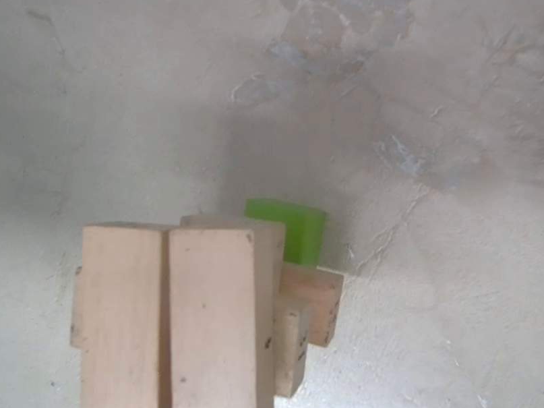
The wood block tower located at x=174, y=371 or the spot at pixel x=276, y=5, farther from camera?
spot at pixel x=276, y=5
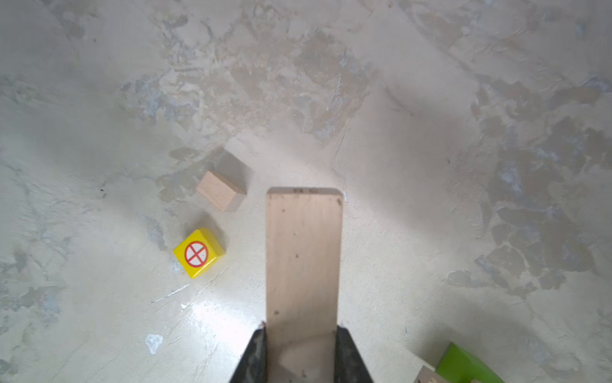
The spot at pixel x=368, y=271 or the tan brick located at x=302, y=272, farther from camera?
spot at pixel x=368, y=271
